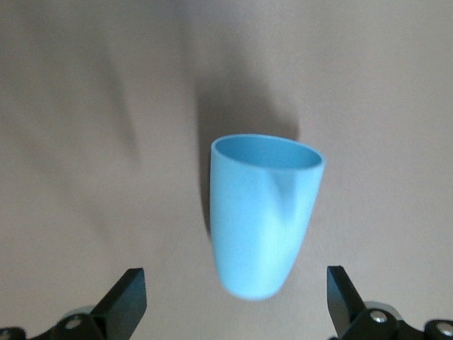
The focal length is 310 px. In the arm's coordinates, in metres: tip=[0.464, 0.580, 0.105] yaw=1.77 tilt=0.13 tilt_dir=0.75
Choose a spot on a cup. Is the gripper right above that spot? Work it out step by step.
Cup: at (259, 222)
Spot straight below the gripper: (236, 240)
Offset right in the image ≈ 0.015 m
Offset up in the image ≈ 0.015 m
Image right, in the arm's axes = (cos(yaw), sin(yaw)) = (cos(1.77), sin(1.77)) = (-0.198, 0.980)
Image up, in the arm's axes = (-sin(yaw), cos(yaw)) = (-0.980, -0.198)
Move = offset right × image right + offset up × image up = 0.015 × (-0.198, 0.980) + 0.015 × (-0.980, -0.198) = (-0.018, 0.012) m
New position = tip + move = (0.464, 0.580) + (-0.018, 0.012) = (0.446, 0.592) m
Distance to move = √((-0.018)² + 0.012²) = 0.022 m
Lined up (within 0.02 m)? 0.022 ≥ 0.02, so no
